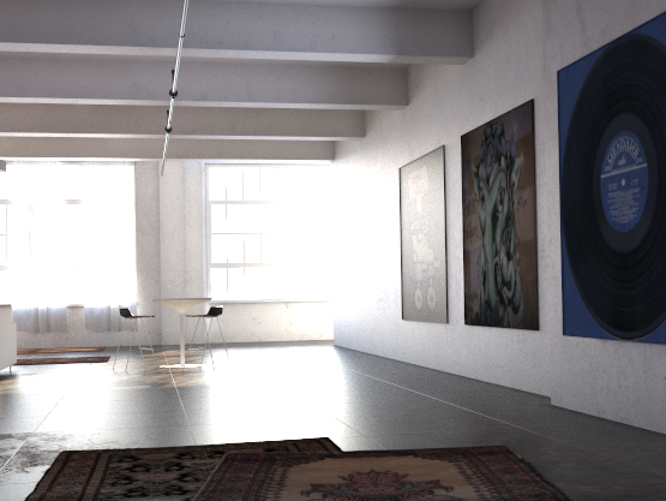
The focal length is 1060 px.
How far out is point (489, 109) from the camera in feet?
35.9

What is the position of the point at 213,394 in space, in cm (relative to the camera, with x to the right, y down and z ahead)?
(-116, 140, 1038)

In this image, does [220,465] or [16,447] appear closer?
[220,465]

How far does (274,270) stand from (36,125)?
7.55m

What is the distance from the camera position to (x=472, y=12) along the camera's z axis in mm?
11457

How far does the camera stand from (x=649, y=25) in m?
6.89

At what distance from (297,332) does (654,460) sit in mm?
17132

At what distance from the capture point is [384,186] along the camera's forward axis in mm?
15773

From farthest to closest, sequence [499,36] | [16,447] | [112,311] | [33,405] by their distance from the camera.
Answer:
1. [112,311]
2. [499,36]
3. [33,405]
4. [16,447]

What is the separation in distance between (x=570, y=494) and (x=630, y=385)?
259 cm

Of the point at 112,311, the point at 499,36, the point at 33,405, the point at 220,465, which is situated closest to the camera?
the point at 220,465

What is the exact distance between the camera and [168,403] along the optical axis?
380 inches

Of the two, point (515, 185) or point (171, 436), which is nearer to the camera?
point (171, 436)

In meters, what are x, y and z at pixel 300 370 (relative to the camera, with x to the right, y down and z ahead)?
(-0.40, 1.52, 13.42)

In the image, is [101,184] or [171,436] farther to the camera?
[101,184]

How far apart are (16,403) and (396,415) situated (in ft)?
12.7

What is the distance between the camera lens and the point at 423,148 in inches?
534

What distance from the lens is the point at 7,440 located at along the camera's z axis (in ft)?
24.1

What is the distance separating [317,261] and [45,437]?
15.6 m

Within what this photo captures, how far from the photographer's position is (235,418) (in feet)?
27.1

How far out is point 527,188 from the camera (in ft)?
32.2

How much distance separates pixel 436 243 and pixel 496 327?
8.04 ft

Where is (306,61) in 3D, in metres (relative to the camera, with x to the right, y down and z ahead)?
(-0.34, -2.44, 13.87)
